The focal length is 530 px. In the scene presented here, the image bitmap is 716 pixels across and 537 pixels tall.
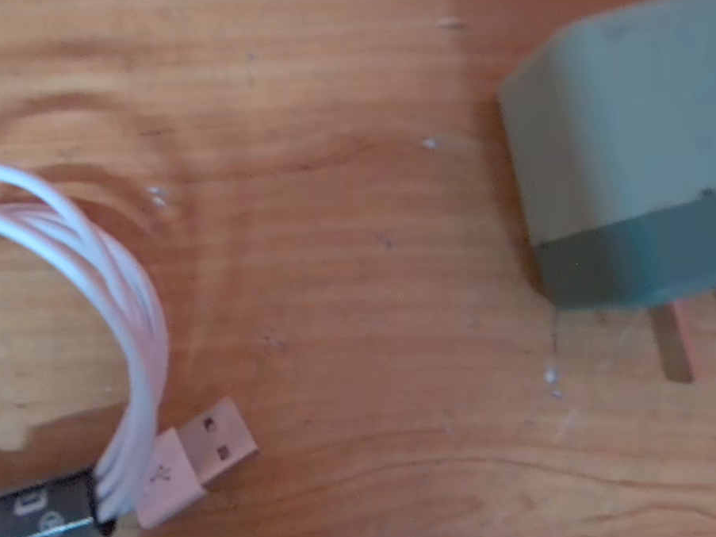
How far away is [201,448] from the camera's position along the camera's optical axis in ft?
0.339

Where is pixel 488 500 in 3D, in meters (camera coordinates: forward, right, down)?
(0.117, 0.026, 0.045)

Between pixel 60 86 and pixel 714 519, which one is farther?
pixel 714 519

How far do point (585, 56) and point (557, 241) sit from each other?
0.029 meters

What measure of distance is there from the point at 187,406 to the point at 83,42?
0.075 m

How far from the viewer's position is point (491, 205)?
0.402ft

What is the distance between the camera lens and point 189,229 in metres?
0.107

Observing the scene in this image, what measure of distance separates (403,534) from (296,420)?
31mm

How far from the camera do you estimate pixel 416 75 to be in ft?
0.397

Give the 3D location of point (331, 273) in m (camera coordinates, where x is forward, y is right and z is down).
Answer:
(0.113, -0.007, 0.001)

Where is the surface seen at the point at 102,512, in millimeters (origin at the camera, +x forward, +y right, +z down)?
(89, -48, 43)

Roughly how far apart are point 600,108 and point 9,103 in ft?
0.366

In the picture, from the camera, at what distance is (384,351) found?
0.115 metres

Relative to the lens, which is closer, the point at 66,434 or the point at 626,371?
the point at 66,434

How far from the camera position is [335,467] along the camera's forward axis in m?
0.110

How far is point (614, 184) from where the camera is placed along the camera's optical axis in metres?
0.103

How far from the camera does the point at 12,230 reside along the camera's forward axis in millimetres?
85

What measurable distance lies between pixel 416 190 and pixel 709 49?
49mm

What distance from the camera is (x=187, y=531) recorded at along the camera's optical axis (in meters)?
0.102

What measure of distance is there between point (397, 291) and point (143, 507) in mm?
66
